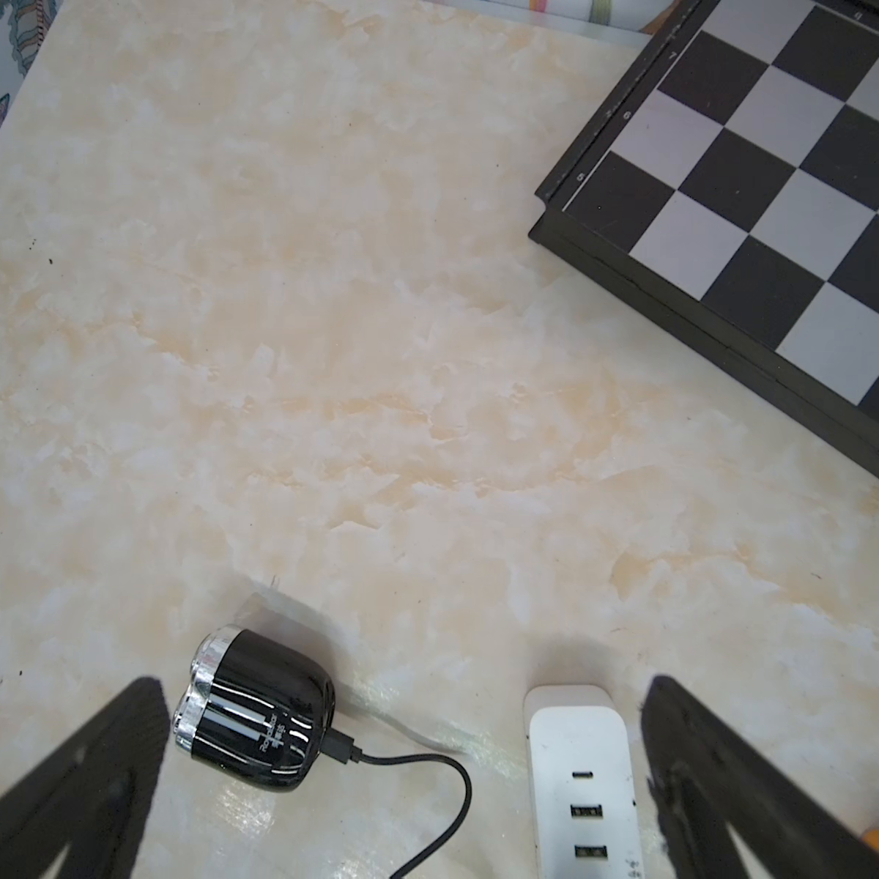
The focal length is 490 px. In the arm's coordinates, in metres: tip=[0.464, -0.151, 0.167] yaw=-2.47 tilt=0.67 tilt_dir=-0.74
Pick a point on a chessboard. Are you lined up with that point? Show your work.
Chessboard: pixel (850, 229)
Spot straight below the gripper: (447, 599)
Error right in the picture ≈ 0.176 m
Error up in the picture ≈ 0.146 m
Picture right, in the arm's axes = (cos(yaw), sin(yaw)) = (cos(-2.47), sin(-2.47)) = (-0.783, -0.622)
Picture up, in the arm's axes = (-sin(yaw), cos(yaw)) = (0.622, -0.783)
Move = error right · picture right + error up · picture up = 0.176 · (-0.783, -0.622) + 0.146 · (0.622, -0.783) = (-0.047, -0.224) m
Goal = tip + move = (0.464, -0.151) + (-0.047, -0.224) = (0.417, -0.375) m
Length of the move = √((-0.047)² + (-0.224)²) = 0.229 m
Lined up (within 0.02 m)? 0.229 ≥ 0.02, so no
